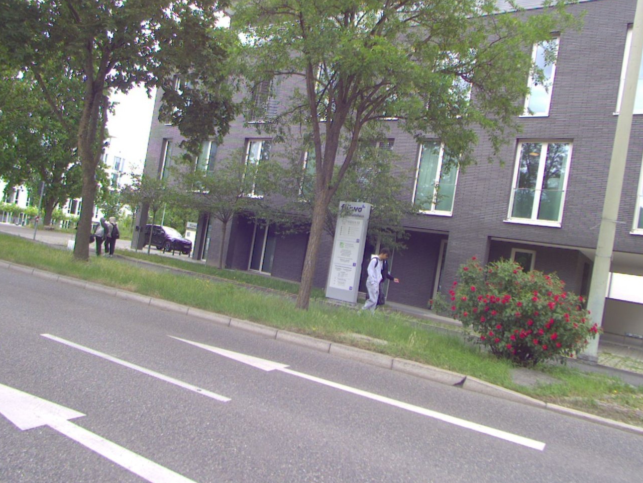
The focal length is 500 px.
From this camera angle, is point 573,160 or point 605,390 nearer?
point 605,390

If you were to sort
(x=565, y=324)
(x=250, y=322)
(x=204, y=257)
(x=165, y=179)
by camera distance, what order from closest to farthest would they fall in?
(x=565, y=324), (x=250, y=322), (x=165, y=179), (x=204, y=257)

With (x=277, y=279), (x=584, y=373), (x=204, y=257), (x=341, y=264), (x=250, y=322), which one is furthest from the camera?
(x=204, y=257)

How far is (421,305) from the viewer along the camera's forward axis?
64.0ft

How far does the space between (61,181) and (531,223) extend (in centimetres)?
3522

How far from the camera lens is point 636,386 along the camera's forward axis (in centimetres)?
875

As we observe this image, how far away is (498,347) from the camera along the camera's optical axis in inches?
317

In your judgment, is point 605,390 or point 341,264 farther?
point 341,264

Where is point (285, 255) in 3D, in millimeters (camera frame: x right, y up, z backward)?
(-1757, -622, -23503)

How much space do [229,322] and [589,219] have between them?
12.1 m

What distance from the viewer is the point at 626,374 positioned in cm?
1026

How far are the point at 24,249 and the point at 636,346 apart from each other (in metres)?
22.0

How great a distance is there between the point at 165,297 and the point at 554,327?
690 cm

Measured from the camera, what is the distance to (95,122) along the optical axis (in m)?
14.0

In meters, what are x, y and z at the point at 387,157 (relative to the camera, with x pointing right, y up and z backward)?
(2.09, 2.61, -16.10)

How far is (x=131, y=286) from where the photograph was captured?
34.2 feet

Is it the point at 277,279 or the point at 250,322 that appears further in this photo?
the point at 277,279

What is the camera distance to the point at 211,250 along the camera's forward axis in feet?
79.5

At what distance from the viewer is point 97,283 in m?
10.5

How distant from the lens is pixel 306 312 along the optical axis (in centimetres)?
967

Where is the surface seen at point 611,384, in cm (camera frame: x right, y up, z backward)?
(448, -214, -784)

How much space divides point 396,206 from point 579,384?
924 cm

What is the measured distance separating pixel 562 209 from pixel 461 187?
10.8 feet
